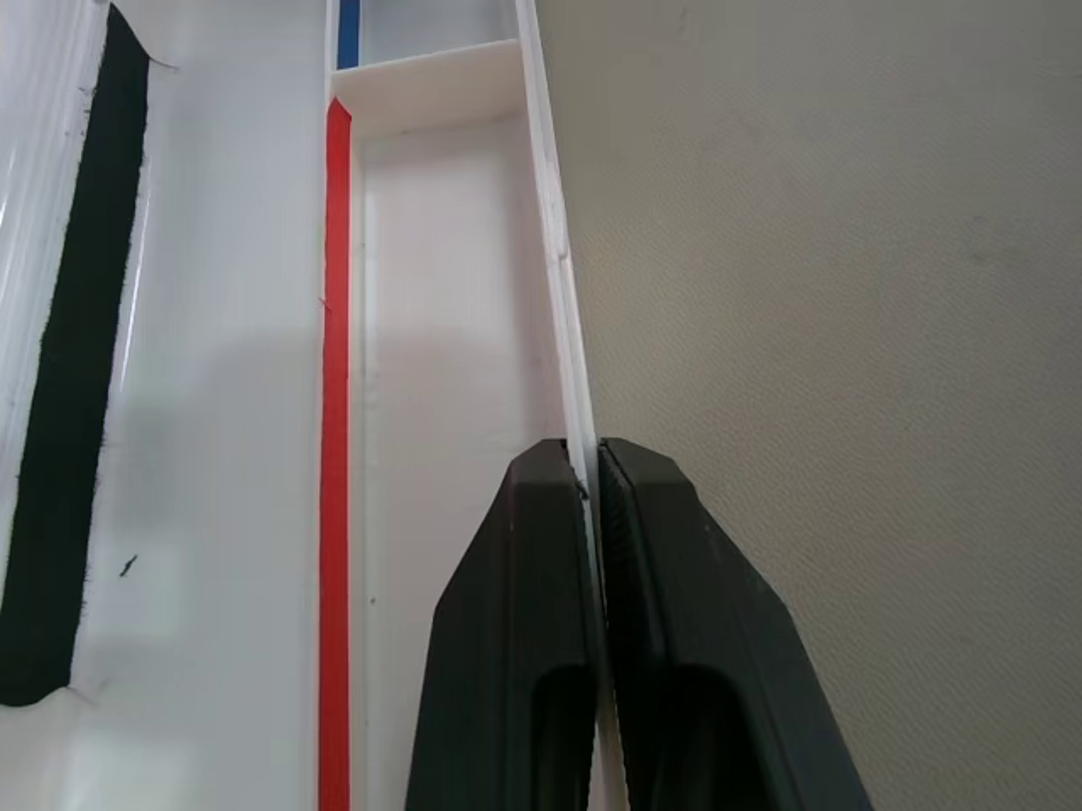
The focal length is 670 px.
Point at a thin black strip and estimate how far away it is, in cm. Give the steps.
Position in the image: (58, 549)
Edge pixels: (41, 354), (110, 364)
Size in pixels = √((110 − 41)² + (364 − 354)²) = 70 px
Actual size ≈ 1.1 cm
Distance from the camera = focal length × actual size / size in pixels = 670 × 1.1 / 70 = 10.5 cm
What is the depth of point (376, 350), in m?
0.12
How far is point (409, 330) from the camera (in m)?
0.12
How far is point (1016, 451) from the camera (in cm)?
10.1
